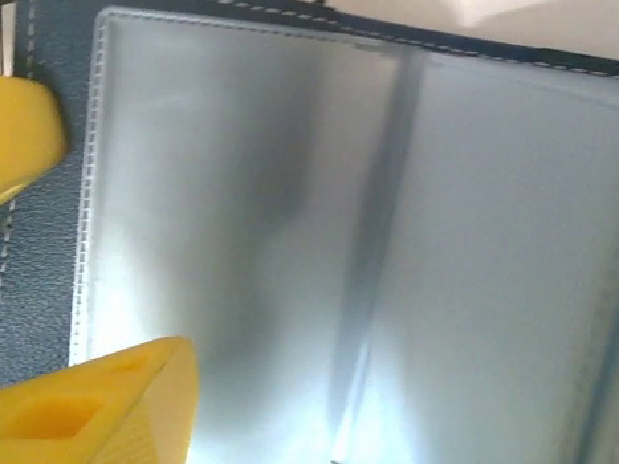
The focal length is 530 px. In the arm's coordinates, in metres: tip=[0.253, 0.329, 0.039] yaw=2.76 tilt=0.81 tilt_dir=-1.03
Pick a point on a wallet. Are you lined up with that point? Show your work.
Wallet: pixel (426, 245)
Where the gripper would land if lowered straight down: (381, 341)
Offset right in the picture ≈ 0.012 m
Offset up in the picture ≈ 0.020 m
Picture right, in the arm's axes = (cos(yaw), sin(yaw)) = (cos(2.76), sin(2.76)) = (-0.928, 0.372)
Picture up, in the arm's axes = (-sin(yaw), cos(yaw)) = (-0.372, -0.928)
Move = offset right · picture right + offset up · picture up = 0.012 · (-0.928, 0.372) + 0.020 · (-0.372, -0.928) = (-0.019, -0.014) m
Target = tip + move = (0.253, 0.329) + (-0.019, -0.014) = (0.234, 0.315) m
Length of the move = √((-0.019)² + (-0.014)²) = 0.024 m
Lined up (within 0.02 m)? 0.024 ≥ 0.02, so no
